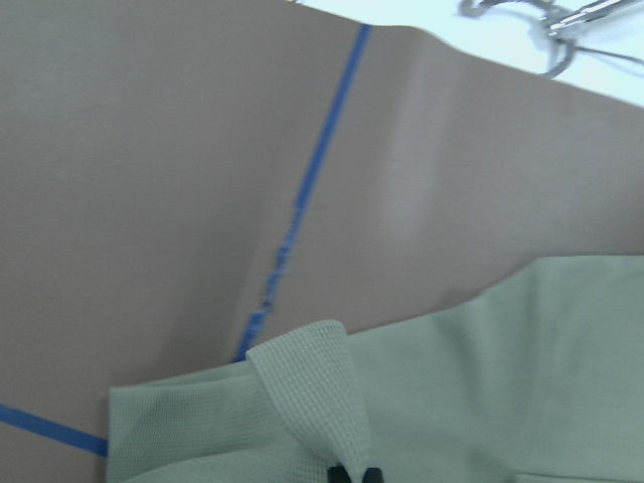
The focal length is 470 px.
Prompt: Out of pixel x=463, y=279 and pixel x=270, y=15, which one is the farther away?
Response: Looks like pixel x=270, y=15.

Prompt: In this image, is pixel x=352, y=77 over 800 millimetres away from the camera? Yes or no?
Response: no

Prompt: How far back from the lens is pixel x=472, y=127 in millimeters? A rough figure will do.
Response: Its depth is about 432 millimetres.

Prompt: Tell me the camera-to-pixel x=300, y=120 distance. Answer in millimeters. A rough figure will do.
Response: That's 415 millimetres.

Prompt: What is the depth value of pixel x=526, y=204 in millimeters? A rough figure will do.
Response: The depth is 412 millimetres.

